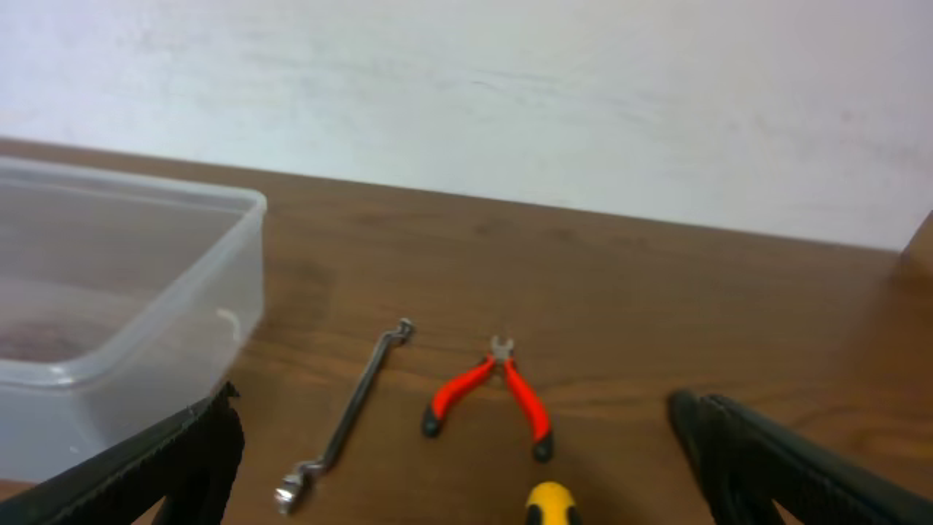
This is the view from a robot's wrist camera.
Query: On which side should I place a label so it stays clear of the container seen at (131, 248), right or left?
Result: Right
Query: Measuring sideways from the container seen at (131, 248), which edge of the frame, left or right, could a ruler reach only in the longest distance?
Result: Right
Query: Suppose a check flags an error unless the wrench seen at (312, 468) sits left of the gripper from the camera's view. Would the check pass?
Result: Yes
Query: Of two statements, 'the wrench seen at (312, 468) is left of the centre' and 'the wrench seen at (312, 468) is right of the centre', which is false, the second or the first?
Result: The second
